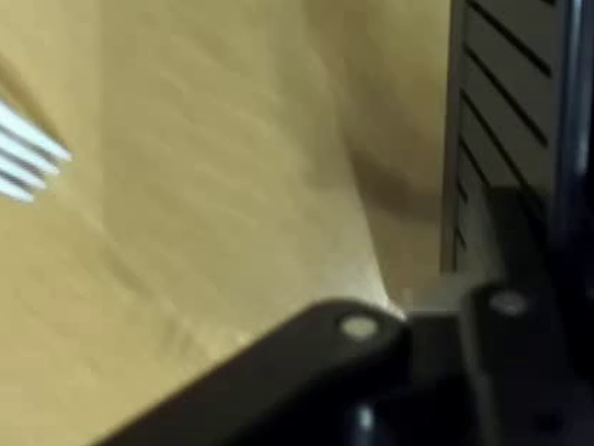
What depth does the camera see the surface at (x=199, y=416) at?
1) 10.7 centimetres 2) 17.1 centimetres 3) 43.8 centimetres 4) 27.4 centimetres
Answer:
1
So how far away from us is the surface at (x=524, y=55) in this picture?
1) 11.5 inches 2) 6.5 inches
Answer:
2
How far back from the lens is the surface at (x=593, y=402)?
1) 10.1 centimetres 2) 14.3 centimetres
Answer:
1
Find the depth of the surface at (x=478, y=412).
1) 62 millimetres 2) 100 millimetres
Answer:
2
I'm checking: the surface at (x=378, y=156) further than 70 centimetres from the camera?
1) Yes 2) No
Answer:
2
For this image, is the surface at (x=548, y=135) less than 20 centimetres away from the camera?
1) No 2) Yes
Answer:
2
